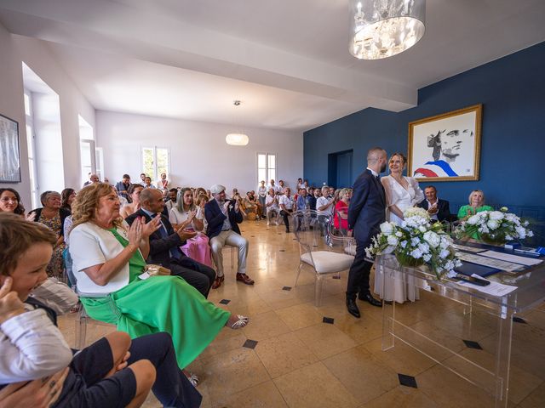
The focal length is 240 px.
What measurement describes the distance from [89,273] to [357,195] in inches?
86.0

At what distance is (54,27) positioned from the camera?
2.69 metres

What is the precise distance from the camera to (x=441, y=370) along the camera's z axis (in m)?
1.70

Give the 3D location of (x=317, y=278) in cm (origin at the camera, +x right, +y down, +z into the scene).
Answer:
(47, 78, 257)

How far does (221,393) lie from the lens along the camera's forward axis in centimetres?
152

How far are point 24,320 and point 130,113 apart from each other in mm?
8913

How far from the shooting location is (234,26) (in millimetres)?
3268

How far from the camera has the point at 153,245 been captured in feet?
6.73

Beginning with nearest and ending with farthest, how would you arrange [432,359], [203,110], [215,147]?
[432,359] < [203,110] < [215,147]

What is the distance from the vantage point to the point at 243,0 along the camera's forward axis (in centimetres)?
281

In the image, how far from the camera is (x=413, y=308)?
249 centimetres

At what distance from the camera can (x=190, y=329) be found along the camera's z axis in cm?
145

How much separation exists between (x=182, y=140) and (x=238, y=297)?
7.35 metres

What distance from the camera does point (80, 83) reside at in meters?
5.39

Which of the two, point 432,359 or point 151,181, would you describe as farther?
point 151,181

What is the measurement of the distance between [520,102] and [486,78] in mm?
728

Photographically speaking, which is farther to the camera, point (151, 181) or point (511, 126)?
point (151, 181)

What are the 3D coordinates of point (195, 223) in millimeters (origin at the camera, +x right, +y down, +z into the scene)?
(-985, 245, 3131)

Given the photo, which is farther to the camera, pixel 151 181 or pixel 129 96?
pixel 151 181

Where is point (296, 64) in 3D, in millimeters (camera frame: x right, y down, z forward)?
(401, -2313, 4043)

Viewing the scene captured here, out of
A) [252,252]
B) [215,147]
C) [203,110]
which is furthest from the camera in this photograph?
[215,147]

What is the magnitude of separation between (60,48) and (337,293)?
5628 millimetres

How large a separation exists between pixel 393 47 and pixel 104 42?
3.34 metres
